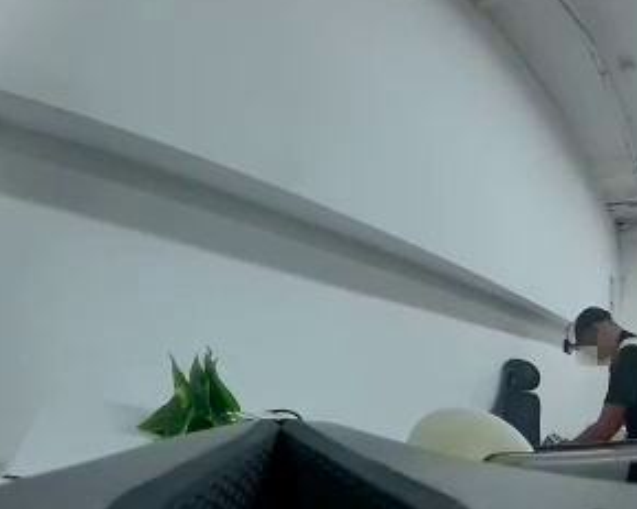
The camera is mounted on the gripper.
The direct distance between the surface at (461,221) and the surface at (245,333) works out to 81.8 cm.
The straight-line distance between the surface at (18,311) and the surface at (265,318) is 55.4 cm.
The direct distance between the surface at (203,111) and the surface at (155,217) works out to 25.5 cm.
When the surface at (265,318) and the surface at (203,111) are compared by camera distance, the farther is the surface at (265,318).
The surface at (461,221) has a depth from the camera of 112.4 cm.
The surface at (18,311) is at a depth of 49.1 cm.
